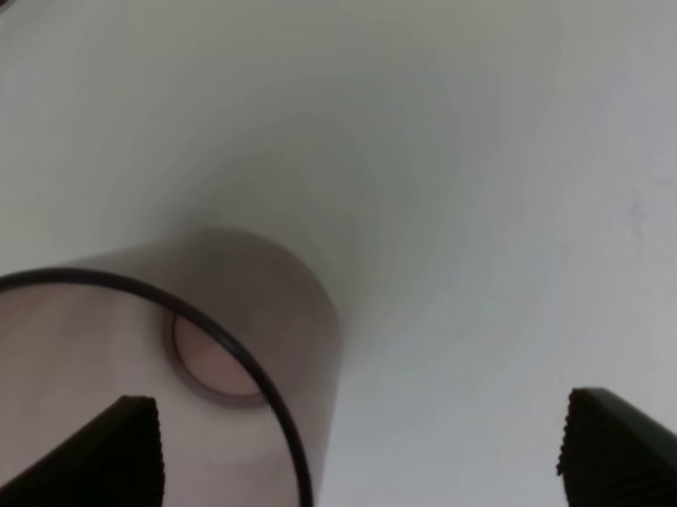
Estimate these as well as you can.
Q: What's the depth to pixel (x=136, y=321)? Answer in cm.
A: 19.7 cm
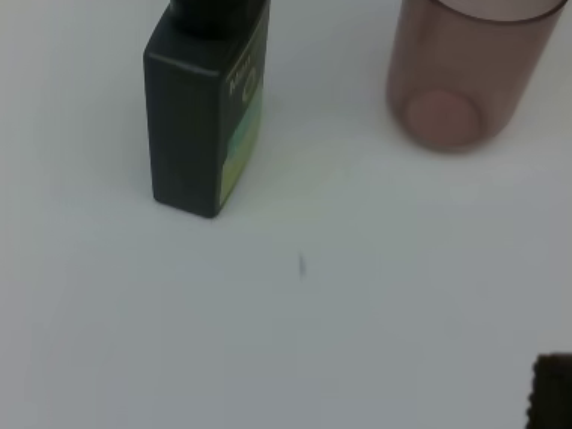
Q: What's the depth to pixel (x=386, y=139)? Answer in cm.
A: 45.9 cm
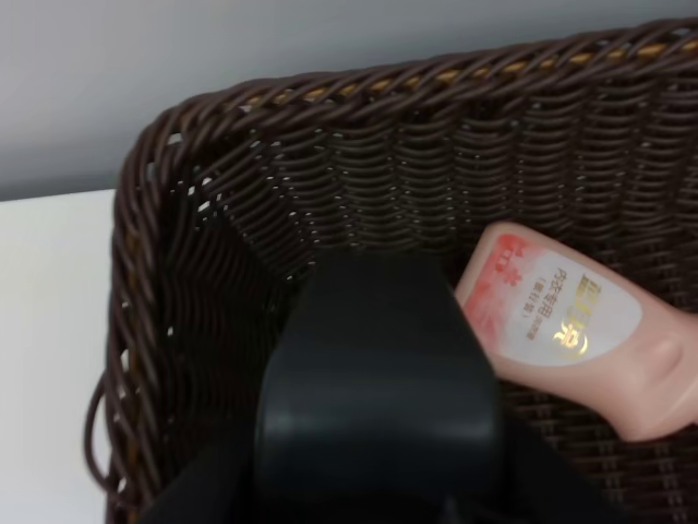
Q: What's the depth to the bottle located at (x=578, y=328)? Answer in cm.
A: 20.6 cm
